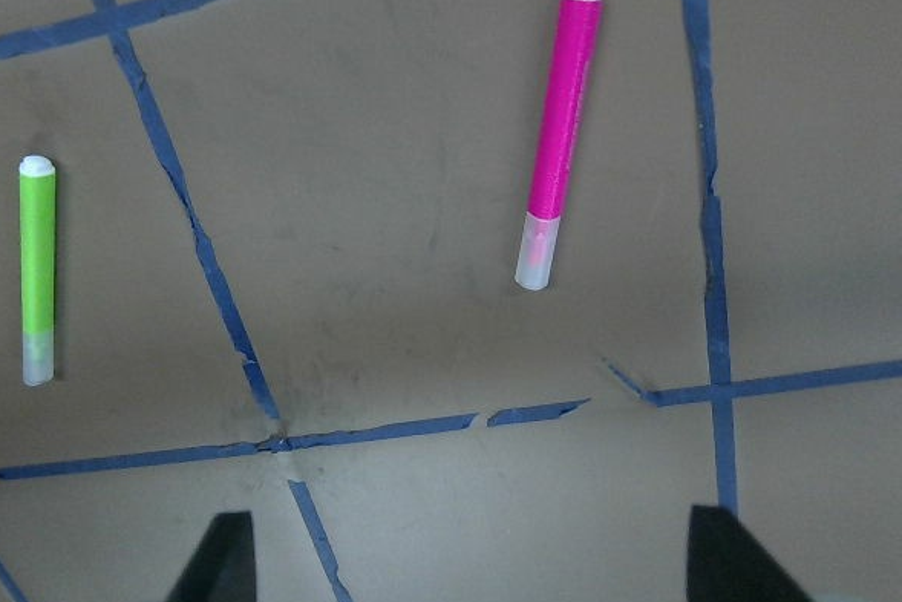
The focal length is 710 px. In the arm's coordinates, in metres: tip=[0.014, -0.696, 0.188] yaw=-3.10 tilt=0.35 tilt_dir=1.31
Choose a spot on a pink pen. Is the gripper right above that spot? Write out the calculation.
Pink pen: at (581, 8)
Going straight down, the gripper lands at: (484, 227)
Gap right in the picture ≈ 0.035 m
Gap up in the picture ≈ 0.098 m
Picture right, in the arm's axes = (cos(yaw), sin(yaw)) = (cos(-3.10), sin(-3.10)) = (-0.999, -0.042)
Picture up, in the arm's axes = (-sin(yaw), cos(yaw)) = (0.042, -0.999)
Move = gap right * picture right + gap up * picture up = 0.035 * (-0.999, -0.042) + 0.098 * (0.042, -0.999) = (-0.031, -0.099) m
New position = tip + move = (0.014, -0.696) + (-0.031, -0.099) = (-0.017, -0.795) m
Length of the move = sqrt((-0.031)^2 + (-0.099)^2) = 0.104 m
Lined up (within 0.02 m)? 0.104 >= 0.02, so no
